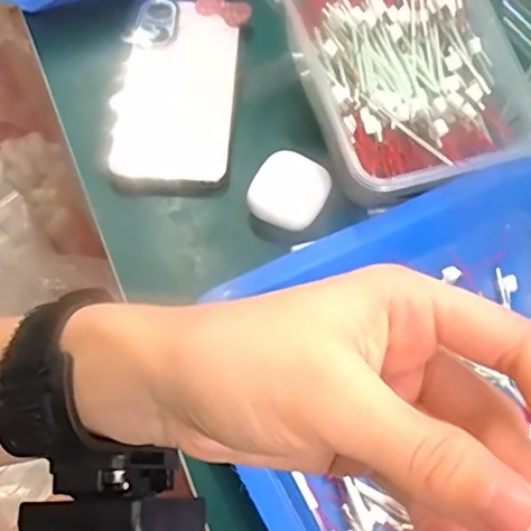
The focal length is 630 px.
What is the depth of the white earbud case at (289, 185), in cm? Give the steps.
Endpoints: (307, 157), (270, 224)
Physical size: about 4.7 cm
Size in the image = sqrt((307 - 270)^2 + (224 - 157)^2) = 77 px
Depth = focal length * physical size / size in the image = 630 * 4.7 / 77 = 38.5 cm
